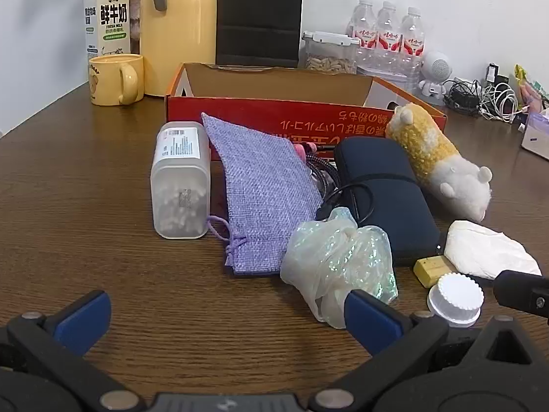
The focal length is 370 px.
[request] After a pan to centre the cotton-swab tub at [180, 181] that goes twice as far as needed, on which side of centre does the cotton-swab tub at [180, 181] end up, right or left?
[reply] right
[request] Which side of the cotton-swab tub at [180, 181] do I nudge, right or left, so it ends up farther from the middle of the image?
[reply] right
